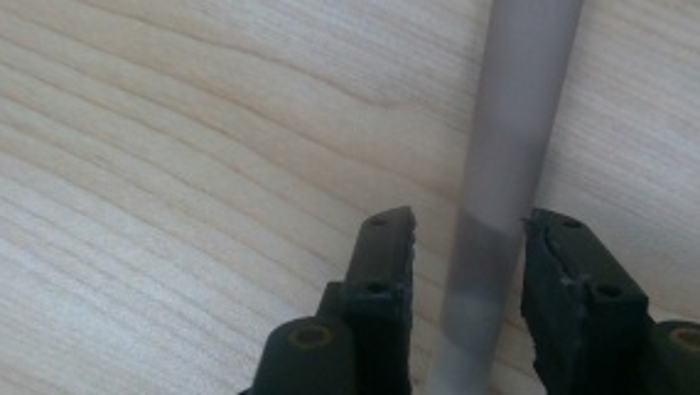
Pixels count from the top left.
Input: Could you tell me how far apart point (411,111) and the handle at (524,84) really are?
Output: Approx. 1.3in
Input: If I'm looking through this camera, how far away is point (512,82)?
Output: Approx. 4.5in
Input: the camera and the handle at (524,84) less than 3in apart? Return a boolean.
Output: False
